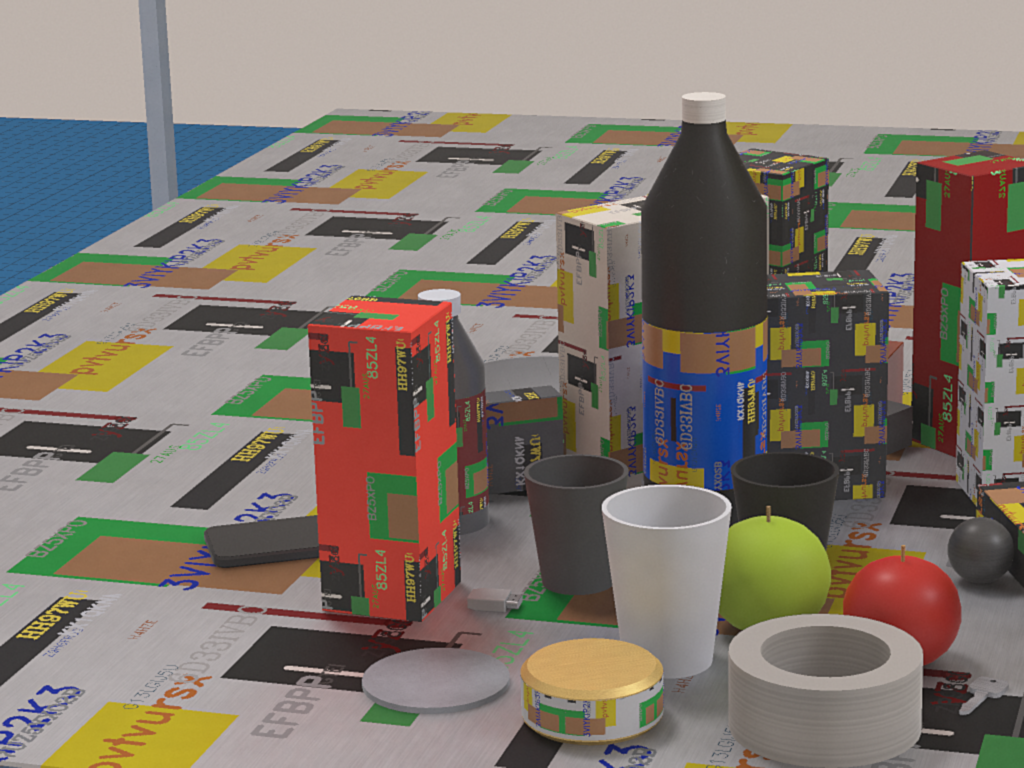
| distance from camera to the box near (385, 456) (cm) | 166 |
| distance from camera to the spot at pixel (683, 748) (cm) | 150 |
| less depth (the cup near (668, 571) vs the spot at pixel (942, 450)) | cup near (668, 571) |
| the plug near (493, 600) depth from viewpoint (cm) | 170 |
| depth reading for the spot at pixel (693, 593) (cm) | 157 |
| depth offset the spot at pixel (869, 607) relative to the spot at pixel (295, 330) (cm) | -79 |
